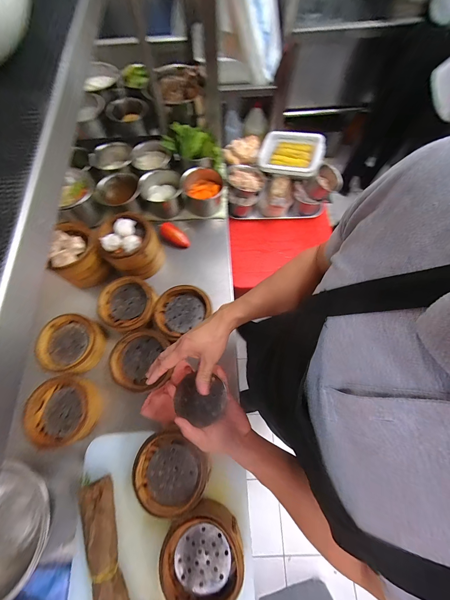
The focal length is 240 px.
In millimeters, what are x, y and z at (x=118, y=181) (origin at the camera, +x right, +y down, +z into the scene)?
(-313, -350, 713)

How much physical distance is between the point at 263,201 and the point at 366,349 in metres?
0.99

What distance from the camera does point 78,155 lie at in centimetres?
77.3

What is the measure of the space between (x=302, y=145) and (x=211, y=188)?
561mm

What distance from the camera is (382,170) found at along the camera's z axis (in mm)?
1781

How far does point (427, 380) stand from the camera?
163 millimetres

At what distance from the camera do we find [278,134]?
1.01 meters

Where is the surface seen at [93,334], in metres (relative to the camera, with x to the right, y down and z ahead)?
(-0.324, 0.086, 0.598)

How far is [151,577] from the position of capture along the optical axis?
0.46 meters

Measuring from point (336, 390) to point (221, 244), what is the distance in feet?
2.23

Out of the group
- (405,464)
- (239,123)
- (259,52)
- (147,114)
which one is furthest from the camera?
(239,123)

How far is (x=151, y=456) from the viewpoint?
49.4 cm

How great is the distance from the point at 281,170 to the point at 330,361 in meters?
0.98

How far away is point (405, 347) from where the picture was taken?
17.8cm

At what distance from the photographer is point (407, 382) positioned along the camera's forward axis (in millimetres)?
174

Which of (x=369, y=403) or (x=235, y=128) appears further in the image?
(x=235, y=128)

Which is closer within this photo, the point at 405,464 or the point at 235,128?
the point at 405,464

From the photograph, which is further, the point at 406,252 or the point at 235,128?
the point at 235,128

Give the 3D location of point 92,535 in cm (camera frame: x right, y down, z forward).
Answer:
(-24.4, 43.4, 44.6)

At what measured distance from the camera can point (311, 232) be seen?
44.37 inches

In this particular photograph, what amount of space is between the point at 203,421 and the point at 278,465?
0.472 feet

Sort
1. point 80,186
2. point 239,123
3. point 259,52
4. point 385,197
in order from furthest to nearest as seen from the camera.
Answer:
point 239,123 → point 80,186 → point 259,52 → point 385,197

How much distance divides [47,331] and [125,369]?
9.01 inches
